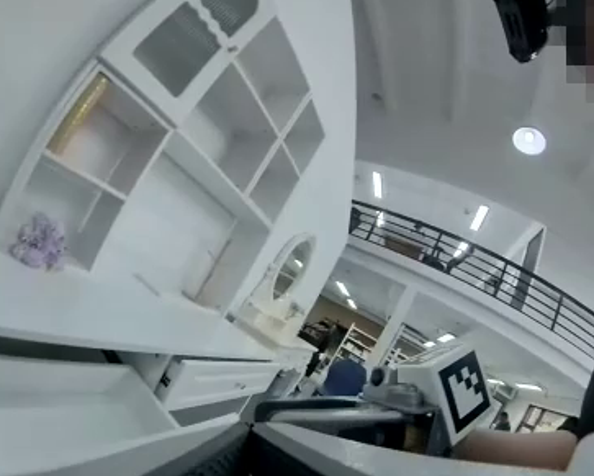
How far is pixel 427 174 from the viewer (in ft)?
17.21

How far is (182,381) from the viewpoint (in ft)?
1.60

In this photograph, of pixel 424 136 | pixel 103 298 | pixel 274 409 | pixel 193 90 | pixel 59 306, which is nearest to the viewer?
pixel 274 409

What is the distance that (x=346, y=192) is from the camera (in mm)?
2692

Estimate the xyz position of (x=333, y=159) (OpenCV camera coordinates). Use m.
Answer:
(0.313, -0.674, 2.202)

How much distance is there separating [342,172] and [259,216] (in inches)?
59.98

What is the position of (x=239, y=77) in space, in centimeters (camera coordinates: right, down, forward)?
(-18.1, -59.6, 86.2)

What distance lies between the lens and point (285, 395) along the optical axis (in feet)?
6.78

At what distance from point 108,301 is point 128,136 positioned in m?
0.62

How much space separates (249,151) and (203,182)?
0.25 metres

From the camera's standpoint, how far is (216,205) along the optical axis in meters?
1.24

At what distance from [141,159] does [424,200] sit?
5945mm

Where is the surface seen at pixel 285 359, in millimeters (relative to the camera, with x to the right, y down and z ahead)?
(-57, 831, 1573)

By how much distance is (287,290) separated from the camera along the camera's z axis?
2242 millimetres

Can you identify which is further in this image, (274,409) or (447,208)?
(447,208)

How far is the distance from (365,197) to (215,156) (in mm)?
5177

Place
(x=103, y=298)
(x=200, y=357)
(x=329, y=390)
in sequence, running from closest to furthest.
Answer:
(x=103, y=298), (x=200, y=357), (x=329, y=390)

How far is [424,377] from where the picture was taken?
16.5 centimetres

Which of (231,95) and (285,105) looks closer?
(231,95)

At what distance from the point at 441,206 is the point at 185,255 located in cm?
578.3

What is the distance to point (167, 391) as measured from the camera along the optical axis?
0.45 meters

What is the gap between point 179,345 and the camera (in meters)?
0.48

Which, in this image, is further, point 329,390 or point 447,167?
point 447,167
